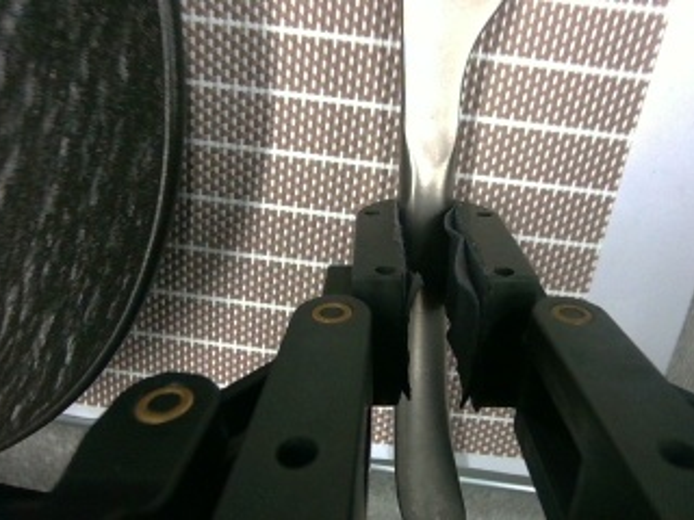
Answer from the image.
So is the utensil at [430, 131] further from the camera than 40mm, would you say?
yep
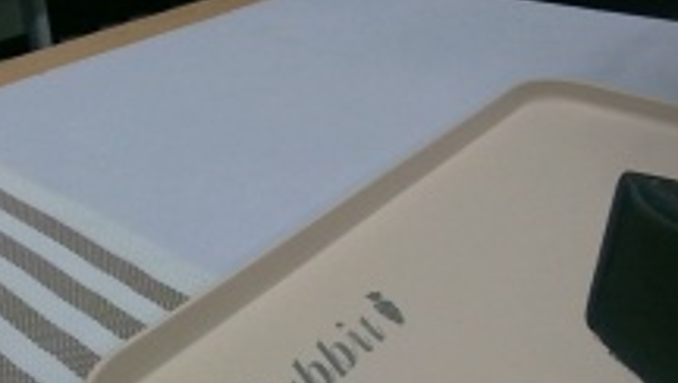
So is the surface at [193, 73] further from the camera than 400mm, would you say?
yep
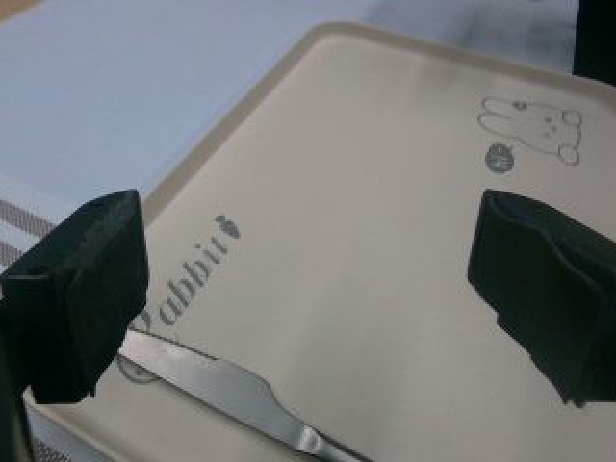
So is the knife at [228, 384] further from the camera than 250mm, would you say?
nope
